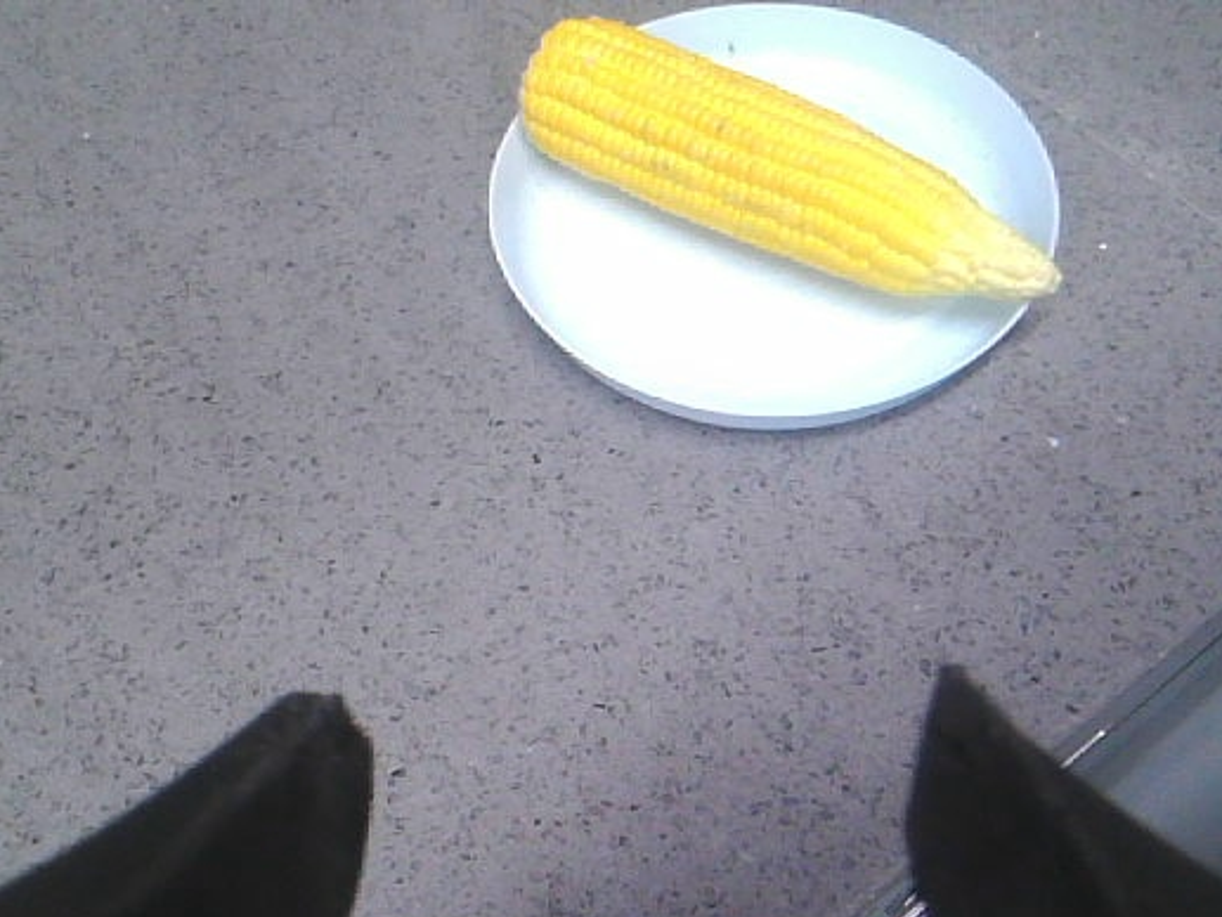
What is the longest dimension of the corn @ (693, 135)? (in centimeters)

Approximately 18.0 centimeters.

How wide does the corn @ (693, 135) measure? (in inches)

Around 1.8 inches across.

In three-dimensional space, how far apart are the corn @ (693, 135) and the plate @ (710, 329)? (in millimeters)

It comes to 59 millimeters.

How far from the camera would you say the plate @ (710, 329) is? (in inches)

The camera is 14.6 inches from the plate @ (710, 329).

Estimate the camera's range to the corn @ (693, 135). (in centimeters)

Its depth is about 35.8 centimeters.

